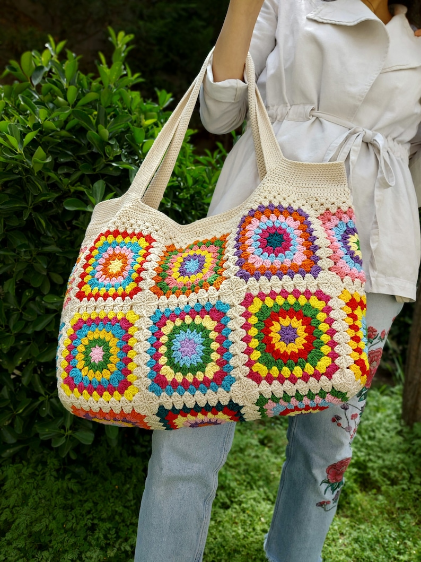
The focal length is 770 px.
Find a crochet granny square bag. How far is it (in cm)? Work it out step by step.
Location: (217, 296)
Edges: (60, 389), (352, 215)
Apparent size = sqrt((352 - 60)^2 + (389 - 215)^2) = 340 px
Physical size ≈ 50.0 cm
Depth = focal length * physical size / apparent size = 770 * 50.0 / 340 = 113.2 cm
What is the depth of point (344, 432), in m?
1.354
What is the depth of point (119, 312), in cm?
114.8
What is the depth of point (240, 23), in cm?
116.0
